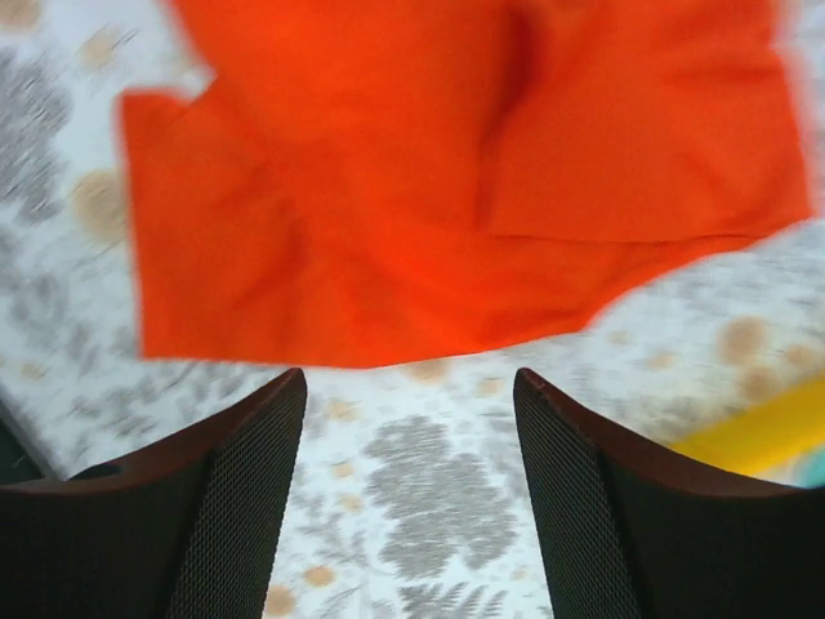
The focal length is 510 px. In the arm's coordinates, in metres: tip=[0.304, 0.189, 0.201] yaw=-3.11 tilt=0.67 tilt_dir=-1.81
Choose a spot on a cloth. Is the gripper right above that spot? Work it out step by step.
Cloth: pixel (400, 181)
Spot straight below the gripper: (355, 283)
Offset right in the image ≈ 0.027 m
Offset up in the image ≈ 0.060 m
Image right, in the arm's axes = (cos(yaw), sin(yaw)) = (cos(-3.11), sin(-3.11)) = (-1.000, -0.032)
Image up, in the arm's axes = (-sin(yaw), cos(yaw)) = (0.032, -1.000)
Move = offset right · image right + offset up · image up = 0.027 · (-1.000, -0.032) + 0.060 · (0.032, -1.000) = (-0.025, -0.061) m
New position = tip + move = (0.304, 0.189) + (-0.025, -0.061) = (0.279, 0.128) m
Length of the move = √((-0.025)² + (-0.061)²) = 0.066 m
Lined up (within 0.02 m)? 0.066 ≥ 0.02, so no
